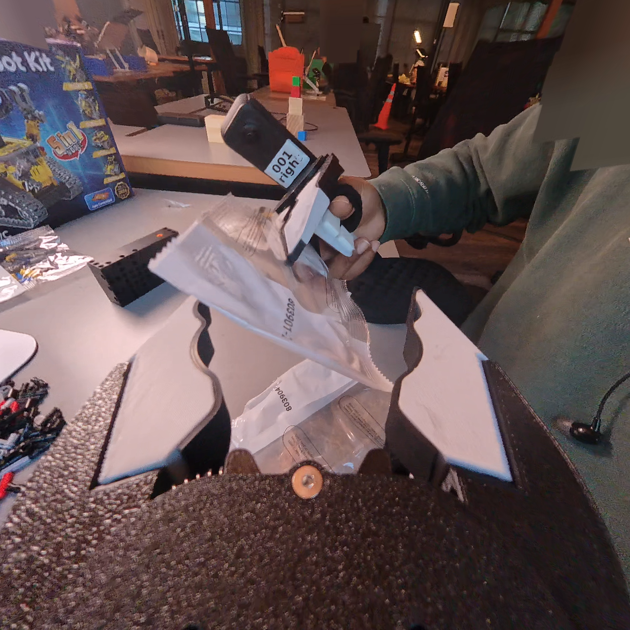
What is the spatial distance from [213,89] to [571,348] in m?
5.045

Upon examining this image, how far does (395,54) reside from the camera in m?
4.709

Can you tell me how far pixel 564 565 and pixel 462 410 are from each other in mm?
31

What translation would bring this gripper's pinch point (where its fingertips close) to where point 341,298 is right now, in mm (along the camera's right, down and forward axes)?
(19, 3, 34)

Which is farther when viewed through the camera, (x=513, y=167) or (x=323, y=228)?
(x=513, y=167)

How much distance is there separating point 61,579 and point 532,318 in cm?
27.8

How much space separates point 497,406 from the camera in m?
0.072

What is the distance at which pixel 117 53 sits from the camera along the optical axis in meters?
2.468

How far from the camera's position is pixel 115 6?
3.242 meters

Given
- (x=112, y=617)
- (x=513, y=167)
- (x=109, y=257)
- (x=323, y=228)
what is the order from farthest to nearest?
(x=513, y=167) > (x=109, y=257) > (x=323, y=228) > (x=112, y=617)

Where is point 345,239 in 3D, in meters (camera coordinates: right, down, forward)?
(0.024, -0.059, 0.206)

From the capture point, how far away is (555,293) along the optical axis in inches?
8.02

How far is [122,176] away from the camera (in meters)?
0.511

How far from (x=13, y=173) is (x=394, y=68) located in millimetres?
6468

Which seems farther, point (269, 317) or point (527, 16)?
point (527, 16)

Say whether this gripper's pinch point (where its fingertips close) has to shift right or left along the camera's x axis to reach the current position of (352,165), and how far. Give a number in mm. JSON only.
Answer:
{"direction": "right", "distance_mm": 87}

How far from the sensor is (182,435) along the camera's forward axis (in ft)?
0.210

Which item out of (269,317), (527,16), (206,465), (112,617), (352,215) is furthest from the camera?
(527,16)

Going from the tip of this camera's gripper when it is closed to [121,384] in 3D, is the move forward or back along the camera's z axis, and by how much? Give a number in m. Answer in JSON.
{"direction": "back", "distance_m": 0.075}

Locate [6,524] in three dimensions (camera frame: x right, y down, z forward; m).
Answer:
(-0.203, 0.137, 0.174)

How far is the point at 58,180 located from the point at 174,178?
0.210 metres

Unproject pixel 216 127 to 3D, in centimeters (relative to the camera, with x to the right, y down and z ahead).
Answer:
(-24.3, -45.9, 64.8)

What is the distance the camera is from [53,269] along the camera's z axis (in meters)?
0.345

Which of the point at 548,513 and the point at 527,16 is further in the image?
the point at 527,16

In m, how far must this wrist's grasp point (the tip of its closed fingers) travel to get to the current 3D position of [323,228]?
0.068

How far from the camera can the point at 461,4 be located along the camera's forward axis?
4.252 metres

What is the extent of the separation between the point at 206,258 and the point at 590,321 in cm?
22.9
